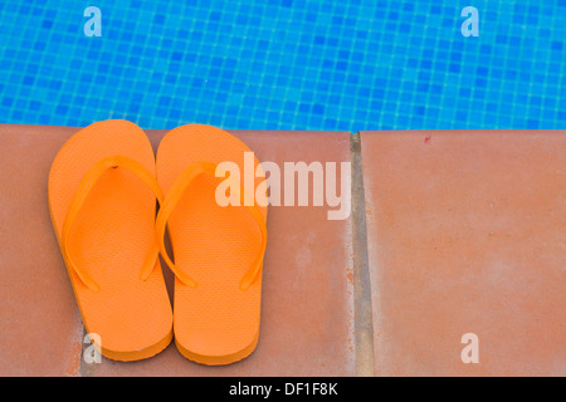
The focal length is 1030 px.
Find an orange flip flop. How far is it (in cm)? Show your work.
Location: (112, 236)
Opposite edges: (94, 123), (132, 359)
Span in the image = √((132 - 94)² + (359 - 123)²) = 239 px
Real span ≈ 24.1 cm
Depth = focal length × real span / span in the image = 1030 × 24.1 / 239 = 103.9 cm
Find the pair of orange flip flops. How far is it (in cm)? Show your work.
Location: (135, 241)
Opposite edges: (97, 123), (223, 362)
Span in the image = √((223 - 97)² + (362 - 123)²) = 270 px
Real span ≈ 27.2 cm
Depth = focal length × real span / span in the image = 1030 × 27.2 / 270 = 103.8 cm
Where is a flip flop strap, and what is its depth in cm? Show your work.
Location: (83, 196)
Opposite edges: (86, 285), (121, 156)
Span in the image = √((121 - 86)² + (285 - 156)²) = 134 px
Real span ≈ 13.2 cm
Depth = focal length × real span / span in the image = 1030 × 13.2 / 134 = 101.5 cm
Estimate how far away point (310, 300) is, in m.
1.033
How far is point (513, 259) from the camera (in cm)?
105.4
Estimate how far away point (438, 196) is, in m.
1.089
